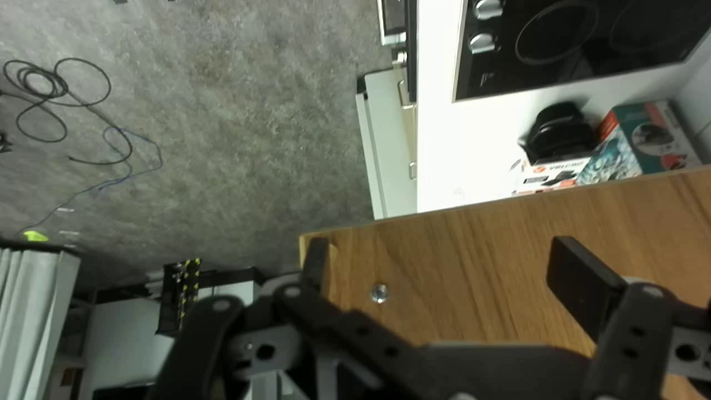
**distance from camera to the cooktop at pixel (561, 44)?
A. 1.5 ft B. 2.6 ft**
B

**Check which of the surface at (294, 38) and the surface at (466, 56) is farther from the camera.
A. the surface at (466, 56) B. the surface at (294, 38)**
B

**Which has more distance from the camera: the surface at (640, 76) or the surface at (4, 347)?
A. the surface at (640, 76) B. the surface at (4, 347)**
B

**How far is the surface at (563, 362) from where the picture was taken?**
0.3 ft

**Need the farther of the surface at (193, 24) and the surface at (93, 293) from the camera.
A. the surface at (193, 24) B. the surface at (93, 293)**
B

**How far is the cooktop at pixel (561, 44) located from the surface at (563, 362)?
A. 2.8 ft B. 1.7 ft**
A

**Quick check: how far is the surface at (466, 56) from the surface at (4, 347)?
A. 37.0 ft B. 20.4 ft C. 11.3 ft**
C

